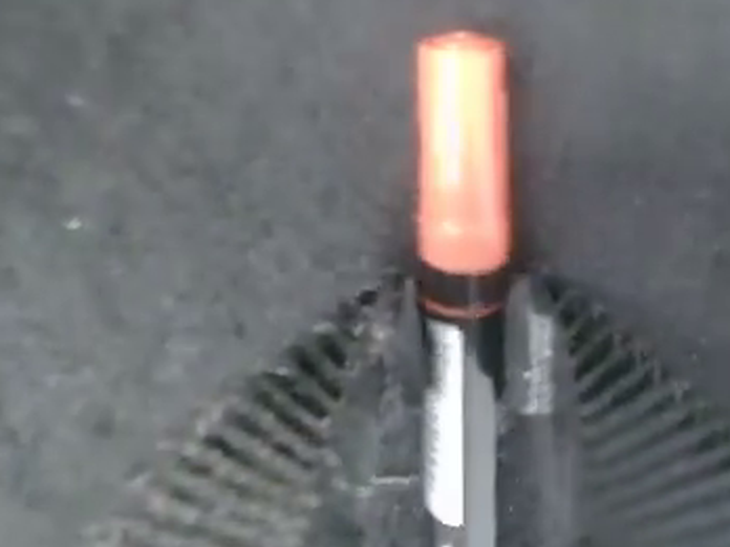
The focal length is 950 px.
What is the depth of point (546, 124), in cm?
11.1
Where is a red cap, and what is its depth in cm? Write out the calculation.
Location: (464, 149)
Edges: (464, 30), (464, 275)
Size in the image = 275 − 30 = 245 px
Actual size ≈ 2.7 cm
Distance = focal length × actual size / size in the image = 950 × 2.7 / 245 = 10.5 cm
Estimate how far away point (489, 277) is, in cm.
10.9
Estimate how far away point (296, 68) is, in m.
0.107
